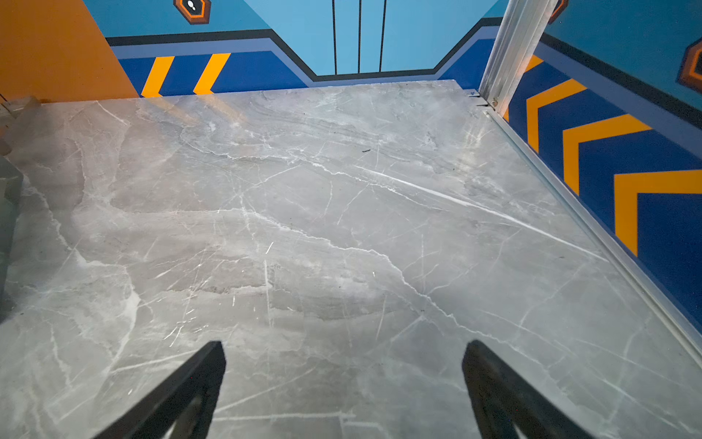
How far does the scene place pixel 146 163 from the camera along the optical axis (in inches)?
11.44

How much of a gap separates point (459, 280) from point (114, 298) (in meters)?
0.264

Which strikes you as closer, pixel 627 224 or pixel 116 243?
pixel 116 243

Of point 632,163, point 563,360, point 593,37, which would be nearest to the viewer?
point 563,360

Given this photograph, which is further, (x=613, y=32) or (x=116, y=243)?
(x=613, y=32)

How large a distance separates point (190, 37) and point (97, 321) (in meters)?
0.355

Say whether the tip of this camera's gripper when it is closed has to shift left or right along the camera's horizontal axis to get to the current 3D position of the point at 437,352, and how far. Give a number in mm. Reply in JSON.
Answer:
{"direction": "right", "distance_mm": 62}

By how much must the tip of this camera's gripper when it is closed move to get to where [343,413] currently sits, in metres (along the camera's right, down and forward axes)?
(0.001, 0.058, 0.047)

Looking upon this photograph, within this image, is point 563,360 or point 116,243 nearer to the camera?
point 563,360

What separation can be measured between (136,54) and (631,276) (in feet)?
2.010

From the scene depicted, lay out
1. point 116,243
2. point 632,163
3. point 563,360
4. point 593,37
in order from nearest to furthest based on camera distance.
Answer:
point 563,360, point 116,243, point 632,163, point 593,37

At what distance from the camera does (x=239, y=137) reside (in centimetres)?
32.0

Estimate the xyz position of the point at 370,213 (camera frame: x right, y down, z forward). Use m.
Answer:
(0.026, 0.001, 0.236)

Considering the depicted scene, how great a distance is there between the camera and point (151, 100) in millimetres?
390

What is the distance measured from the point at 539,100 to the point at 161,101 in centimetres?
56.6

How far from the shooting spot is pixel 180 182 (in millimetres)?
268

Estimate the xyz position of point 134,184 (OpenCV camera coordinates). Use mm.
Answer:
(-227, -29, 268)

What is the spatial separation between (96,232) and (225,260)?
133 millimetres

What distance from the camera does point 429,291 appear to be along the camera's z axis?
18.6 centimetres

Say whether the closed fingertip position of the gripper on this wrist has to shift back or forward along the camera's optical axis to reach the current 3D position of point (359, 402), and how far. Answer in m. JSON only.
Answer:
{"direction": "forward", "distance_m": 0.051}

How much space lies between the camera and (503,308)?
177 millimetres

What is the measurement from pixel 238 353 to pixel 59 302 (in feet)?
0.493

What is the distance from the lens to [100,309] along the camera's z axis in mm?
182

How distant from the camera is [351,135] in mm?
319

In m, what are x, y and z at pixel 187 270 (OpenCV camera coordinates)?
(-0.128, 0.044, 0.201)

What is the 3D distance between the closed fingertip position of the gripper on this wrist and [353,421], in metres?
0.076

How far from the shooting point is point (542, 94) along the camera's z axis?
13.53 inches
